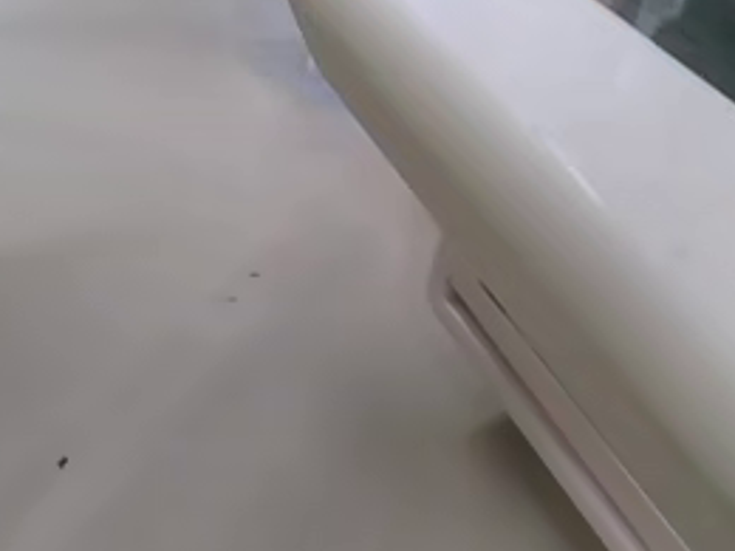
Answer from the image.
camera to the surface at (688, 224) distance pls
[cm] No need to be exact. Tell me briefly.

The camera sees the surface at (688, 224) at a depth of 9 centimeters.

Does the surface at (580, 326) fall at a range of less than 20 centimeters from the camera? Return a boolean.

True

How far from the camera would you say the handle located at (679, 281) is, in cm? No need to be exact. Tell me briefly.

The range from the camera to the handle located at (679, 281) is 8 centimeters.

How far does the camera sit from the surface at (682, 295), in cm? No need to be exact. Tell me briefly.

The z-distance from the camera to the surface at (682, 295) is 8 centimeters.

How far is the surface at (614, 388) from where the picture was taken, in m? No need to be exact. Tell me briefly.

Measured from the camera, the surface at (614, 388) is 0.09 meters away.

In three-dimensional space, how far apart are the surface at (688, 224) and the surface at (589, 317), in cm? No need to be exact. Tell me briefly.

The distance separating the surface at (688, 224) and the surface at (589, 317) is roughly 1 centimeter.

